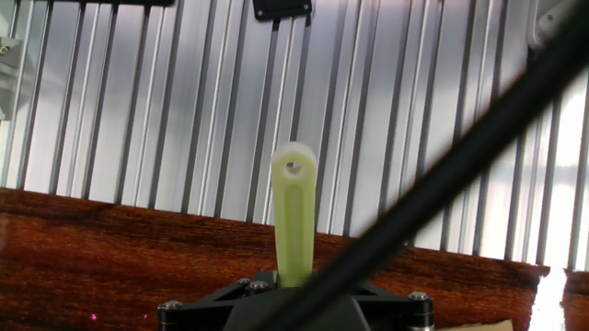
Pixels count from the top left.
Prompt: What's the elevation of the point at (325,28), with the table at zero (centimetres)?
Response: 0.0

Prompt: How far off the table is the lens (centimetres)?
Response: 50.5

